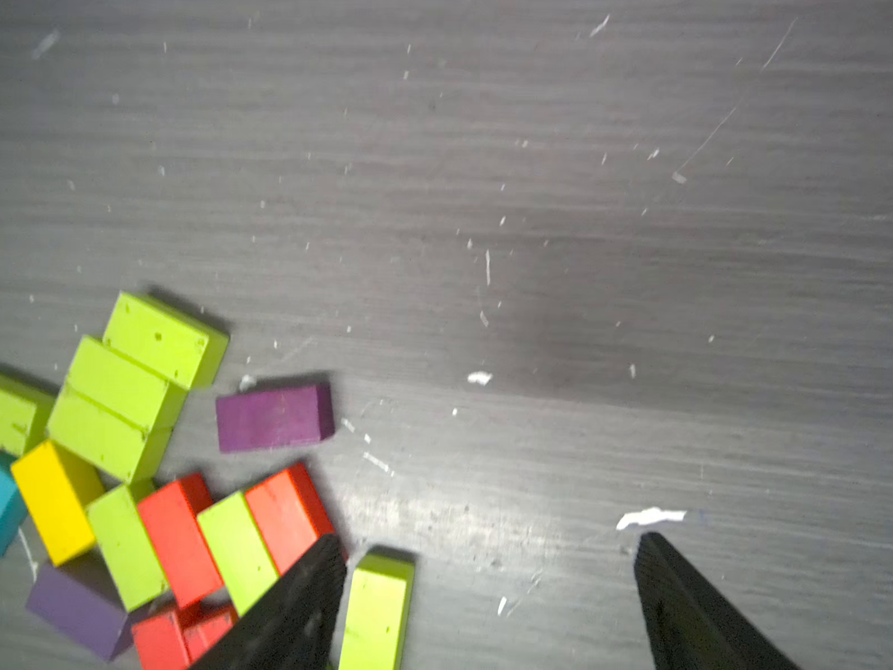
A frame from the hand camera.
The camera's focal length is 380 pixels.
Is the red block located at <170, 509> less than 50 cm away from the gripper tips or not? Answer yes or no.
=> yes
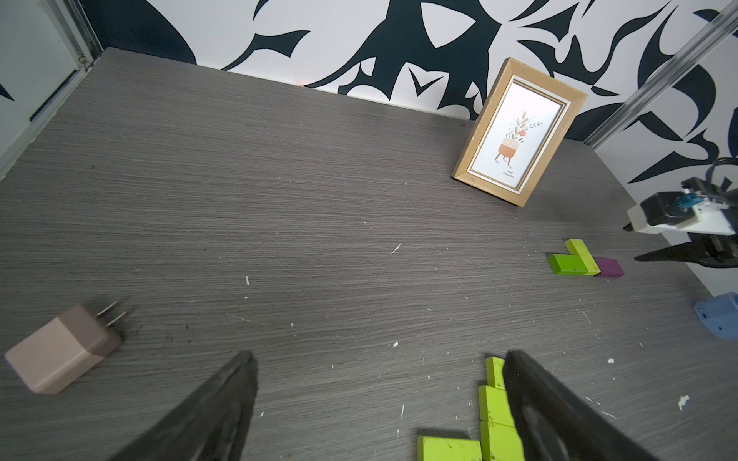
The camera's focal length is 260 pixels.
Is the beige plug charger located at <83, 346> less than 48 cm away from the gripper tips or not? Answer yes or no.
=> yes
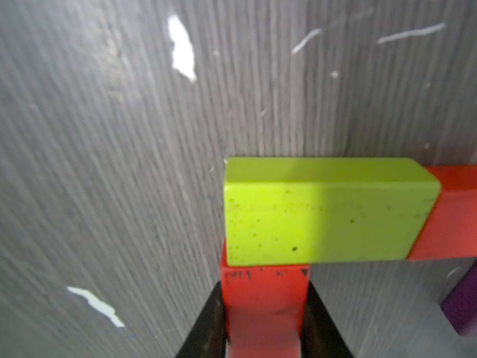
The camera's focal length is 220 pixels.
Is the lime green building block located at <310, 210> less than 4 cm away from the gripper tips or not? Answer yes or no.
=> no
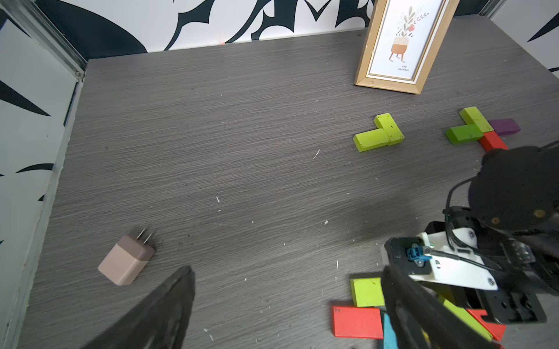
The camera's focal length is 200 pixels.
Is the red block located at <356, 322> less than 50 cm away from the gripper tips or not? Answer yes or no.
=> yes
